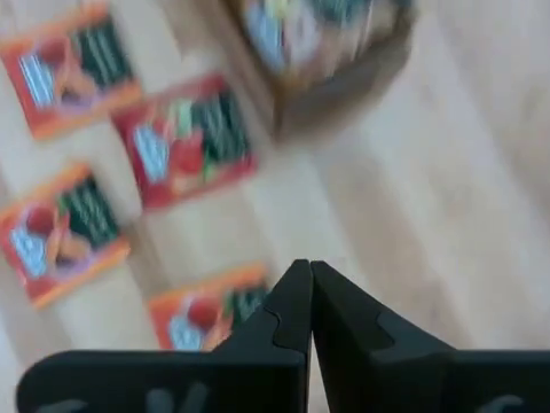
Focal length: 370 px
Give the 3D distance separating pixel (438, 153) and pixel (140, 227). -> Approximately 19.1 cm.
If I'm looking through this camera, how far away is pixel (140, 227)? -> It's 23.1 cm away.
Say how much deeper pixel (346, 168) sits than pixel (340, 324). -> Close to 15.9 cm.
Say whether pixel (424, 289) is located less than 46 cm from the camera that shot this. Answer yes or no. -> yes
what depth is pixel (438, 153) at -> I'd say 23.1 cm.
Determine the distance from pixel (28, 156) to pixel (384, 174). -> They're about 22.5 cm apart.
So how far is pixel (340, 324) from pixel (424, 289)? -> ~17.8 cm
Tell me the distance from the viewpoint to pixel (28, 156). -> 23.5 cm from the camera.
